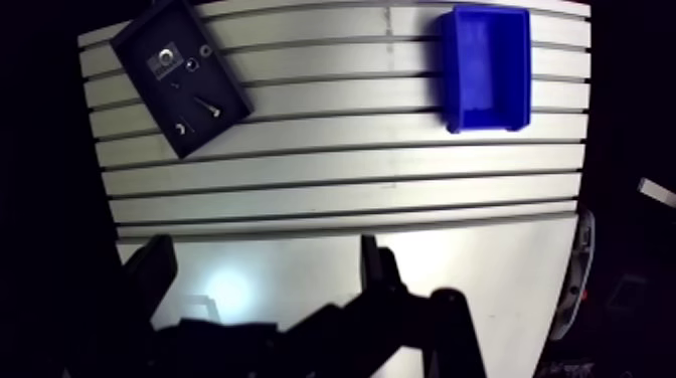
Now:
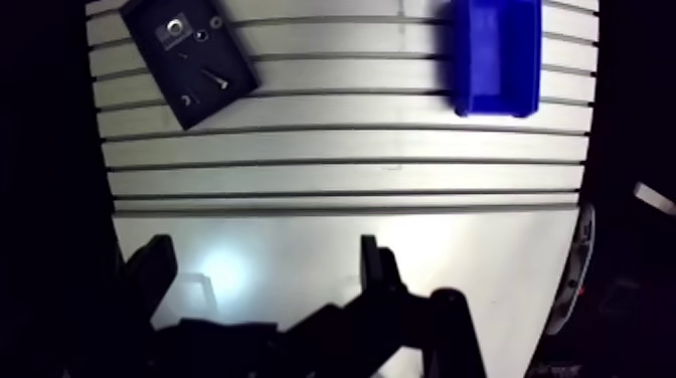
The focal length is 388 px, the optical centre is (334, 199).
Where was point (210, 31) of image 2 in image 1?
[200, 60]
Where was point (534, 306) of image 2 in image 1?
[537, 313]
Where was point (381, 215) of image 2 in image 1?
[380, 233]
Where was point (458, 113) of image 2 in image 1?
[450, 129]
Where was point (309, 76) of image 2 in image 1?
[300, 100]
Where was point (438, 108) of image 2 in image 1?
[430, 125]
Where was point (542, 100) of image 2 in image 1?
[535, 110]
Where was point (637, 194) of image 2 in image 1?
[641, 190]
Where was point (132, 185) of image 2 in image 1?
[134, 212]
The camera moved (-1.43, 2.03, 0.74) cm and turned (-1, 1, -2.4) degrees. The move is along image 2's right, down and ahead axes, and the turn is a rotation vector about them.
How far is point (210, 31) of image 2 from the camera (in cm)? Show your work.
In image 1: (200, 60)
Lens distortion: too large to triangulate
Depth by eye ≈ 46.9 cm
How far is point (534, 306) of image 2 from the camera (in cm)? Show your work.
In image 1: (537, 313)
Lens distortion: too large to triangulate
Depth by eye ≈ 64.6 cm
